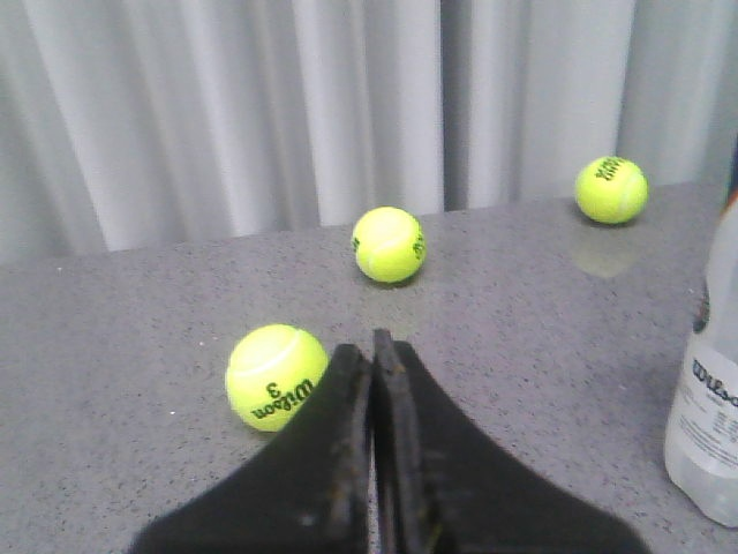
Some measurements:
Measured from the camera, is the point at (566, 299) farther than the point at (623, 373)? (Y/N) Y.
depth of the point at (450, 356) I'd say 0.436 meters.
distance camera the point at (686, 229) Its depth is about 0.569 meters.
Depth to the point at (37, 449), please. Its depth is about 0.385 meters.
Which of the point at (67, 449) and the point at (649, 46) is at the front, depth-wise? Looks like the point at (67, 449).
